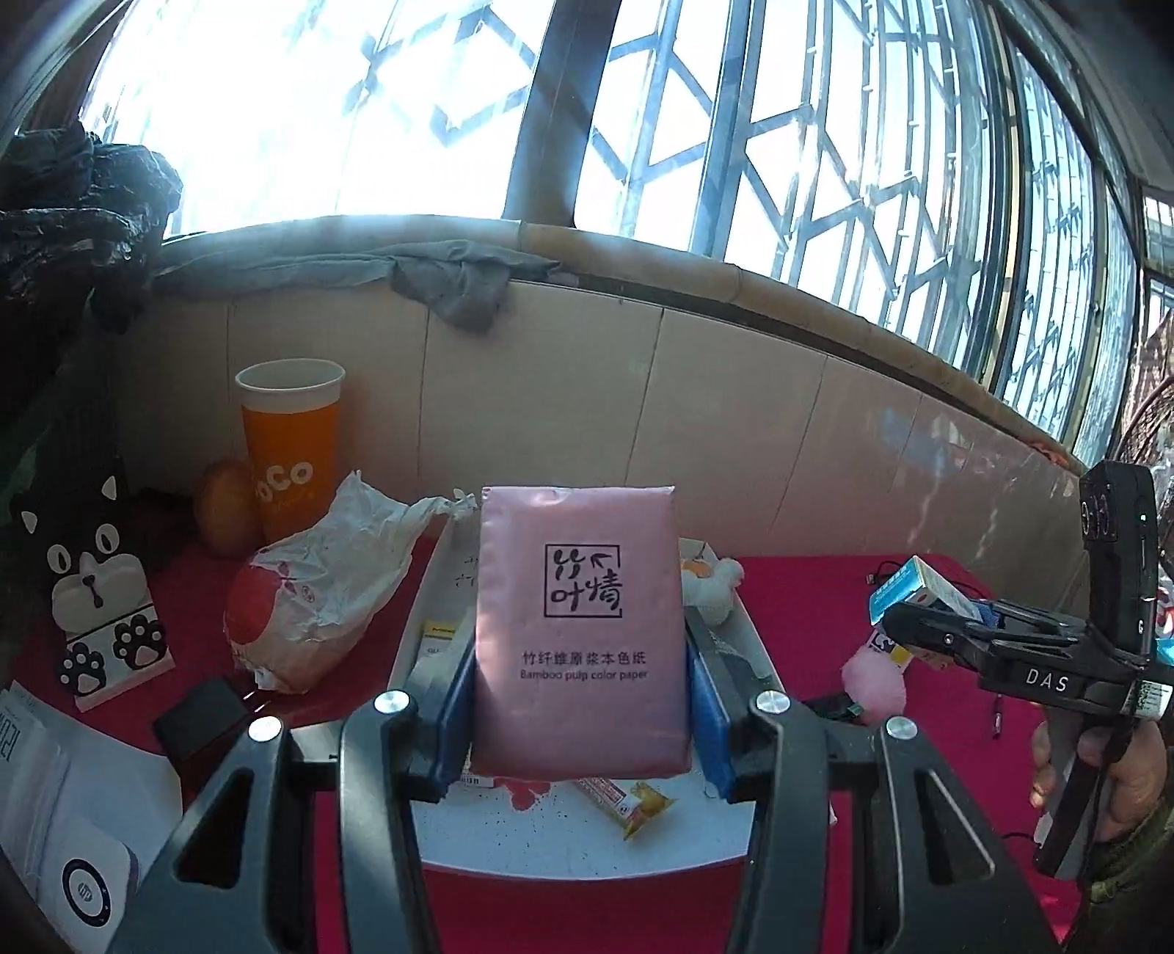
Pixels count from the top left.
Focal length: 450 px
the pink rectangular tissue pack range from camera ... 97mm
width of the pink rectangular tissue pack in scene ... 47mm
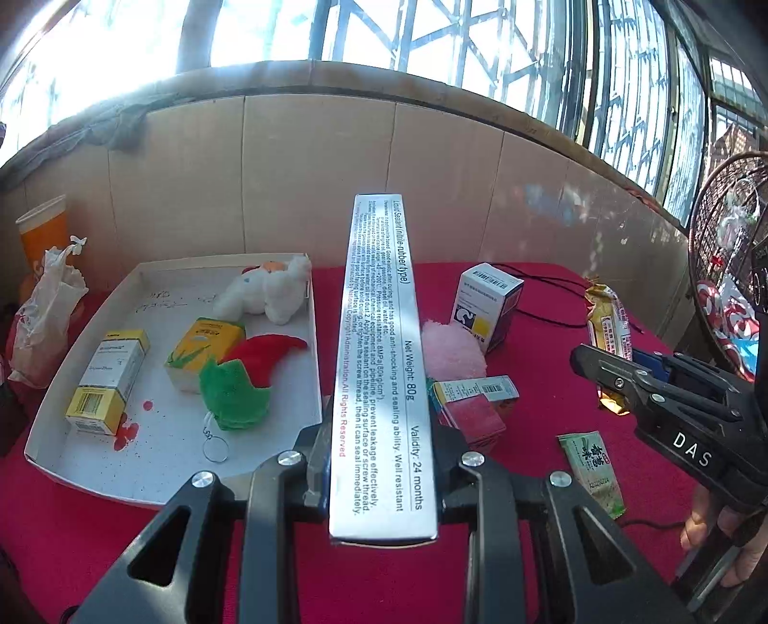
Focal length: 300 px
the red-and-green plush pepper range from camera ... 176mm
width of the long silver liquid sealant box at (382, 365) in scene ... 28mm
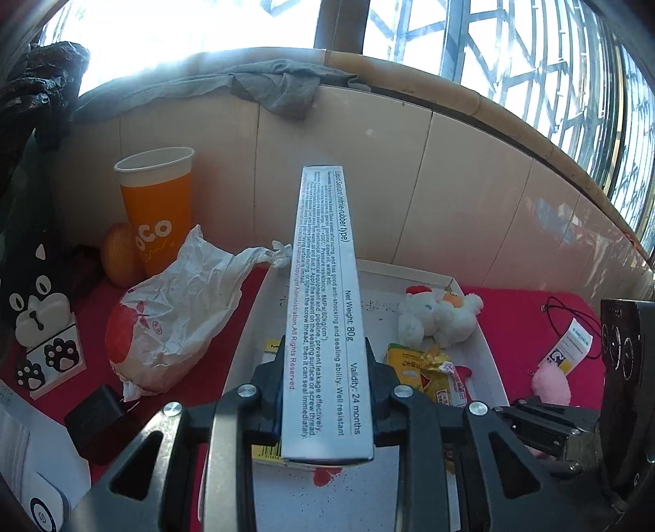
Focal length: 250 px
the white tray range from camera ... 245mm
